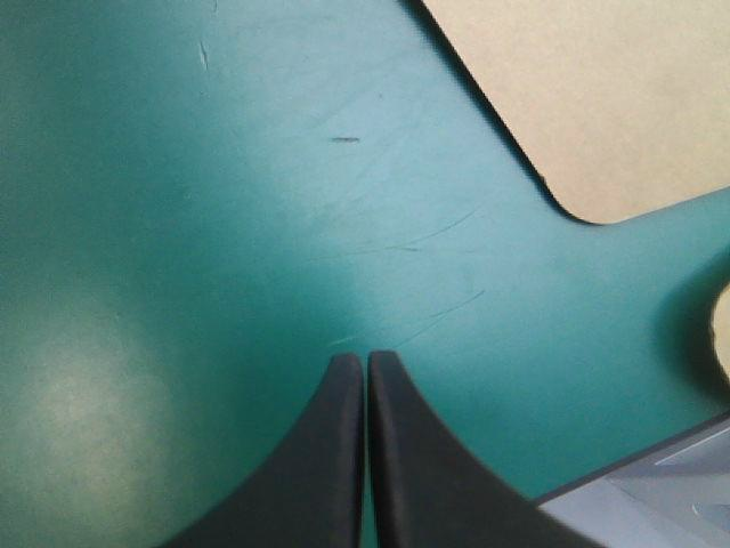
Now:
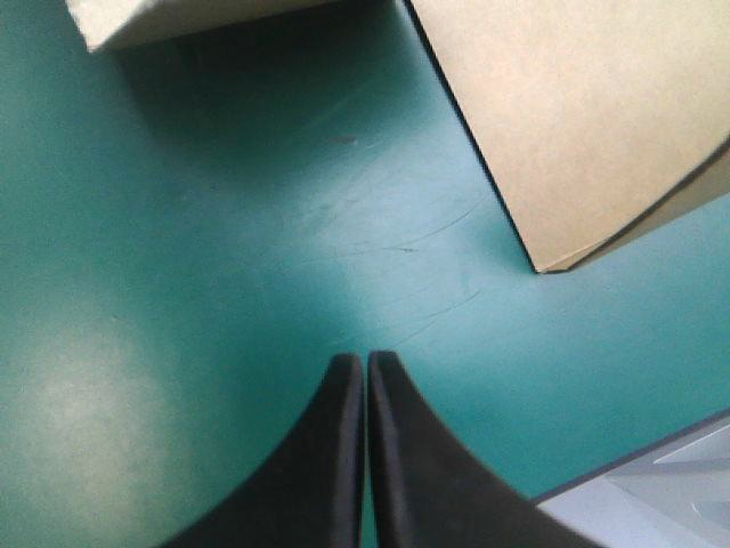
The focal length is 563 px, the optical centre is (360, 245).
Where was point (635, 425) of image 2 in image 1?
[637, 426]
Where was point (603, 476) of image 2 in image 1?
[604, 477]
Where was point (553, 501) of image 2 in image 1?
[554, 502]
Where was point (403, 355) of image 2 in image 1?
[404, 355]
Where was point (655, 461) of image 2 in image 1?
[656, 463]
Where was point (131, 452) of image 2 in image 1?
[133, 450]
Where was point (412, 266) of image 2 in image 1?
[415, 266]
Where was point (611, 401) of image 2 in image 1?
[614, 402]
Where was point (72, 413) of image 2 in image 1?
[74, 411]
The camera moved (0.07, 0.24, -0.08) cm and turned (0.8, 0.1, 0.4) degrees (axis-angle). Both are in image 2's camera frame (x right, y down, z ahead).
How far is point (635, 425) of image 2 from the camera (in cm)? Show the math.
In image 1: (637, 426)
Lens distortion: small
Corrected for the turn = (637, 426) rotated by (-0.8, -0.1, -0.4) degrees = (638, 433)
Shift in y = 433 − 425 = 8 px, too small to triangulate
Estimated depth ≈ 18.5 cm
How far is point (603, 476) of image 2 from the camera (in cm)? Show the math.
In image 1: (604, 477)
Lens distortion: small
Corrected for the turn = (604, 477) rotated by (-0.8, -0.1, -0.4) degrees = (606, 484)
Shift in y = 484 − 476 = 8 px, too small to triangulate
Estimated depth ≈ 18.3 cm
